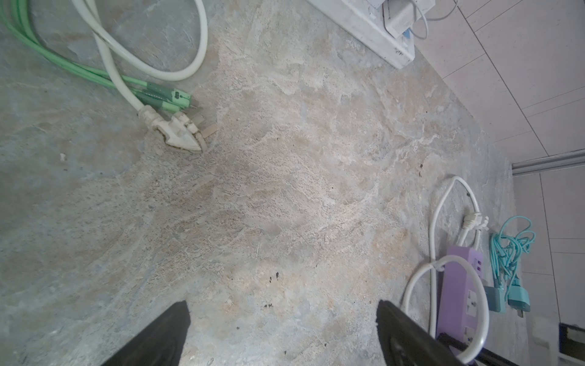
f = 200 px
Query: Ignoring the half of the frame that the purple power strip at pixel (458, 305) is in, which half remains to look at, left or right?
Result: left
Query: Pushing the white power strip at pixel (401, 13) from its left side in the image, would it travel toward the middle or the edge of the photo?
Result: the edge
